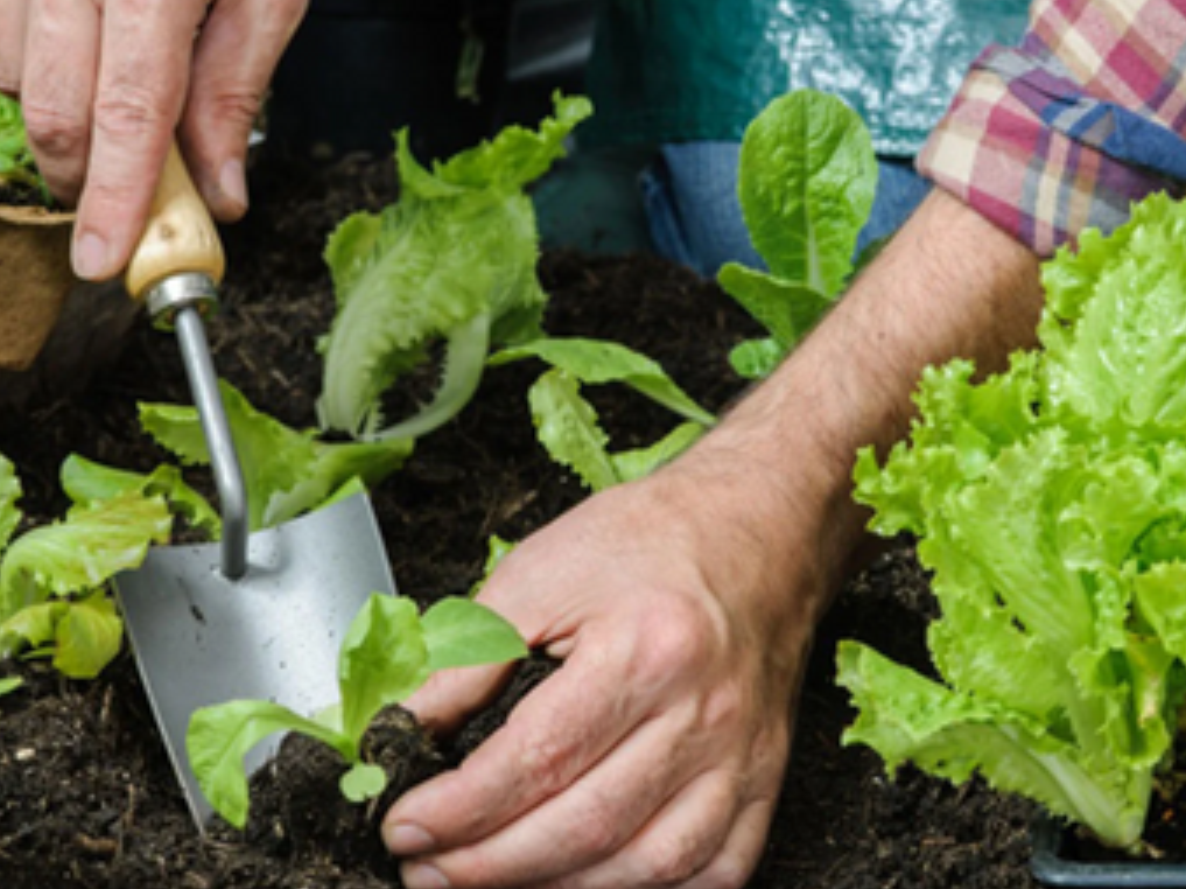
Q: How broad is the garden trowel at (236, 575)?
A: roughly 8.2 cm
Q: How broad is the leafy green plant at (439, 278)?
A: roughly 8.0 cm
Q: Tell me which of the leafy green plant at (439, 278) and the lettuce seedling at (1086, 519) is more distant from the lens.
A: the leafy green plant
